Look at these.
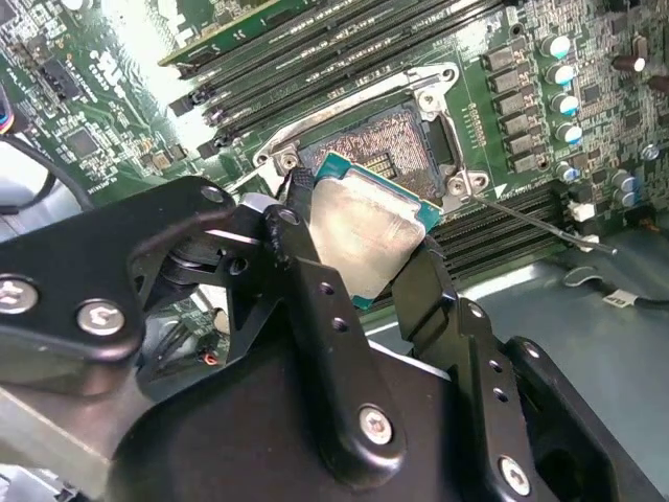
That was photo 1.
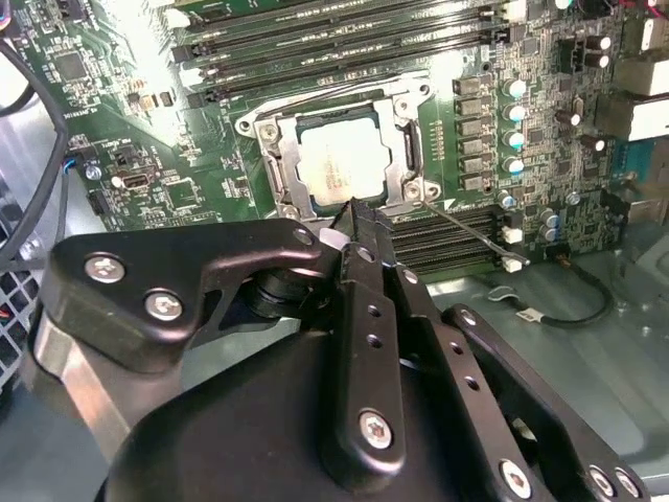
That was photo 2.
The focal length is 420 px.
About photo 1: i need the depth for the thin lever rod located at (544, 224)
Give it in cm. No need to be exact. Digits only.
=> 22
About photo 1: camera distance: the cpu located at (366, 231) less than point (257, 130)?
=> yes
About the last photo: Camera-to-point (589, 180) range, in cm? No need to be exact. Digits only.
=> 24
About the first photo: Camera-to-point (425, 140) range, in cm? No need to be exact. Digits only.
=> 20
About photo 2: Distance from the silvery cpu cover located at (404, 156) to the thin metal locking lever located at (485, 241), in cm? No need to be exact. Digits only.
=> 7
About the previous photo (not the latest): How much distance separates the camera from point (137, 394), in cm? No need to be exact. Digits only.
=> 6
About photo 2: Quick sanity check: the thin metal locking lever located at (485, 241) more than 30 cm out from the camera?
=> no
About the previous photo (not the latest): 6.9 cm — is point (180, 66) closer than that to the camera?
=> no
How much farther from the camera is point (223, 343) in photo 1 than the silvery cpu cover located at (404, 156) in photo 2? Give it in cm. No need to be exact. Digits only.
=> 4
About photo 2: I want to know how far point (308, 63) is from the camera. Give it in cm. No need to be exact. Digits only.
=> 20
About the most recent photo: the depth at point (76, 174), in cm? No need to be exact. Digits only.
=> 24
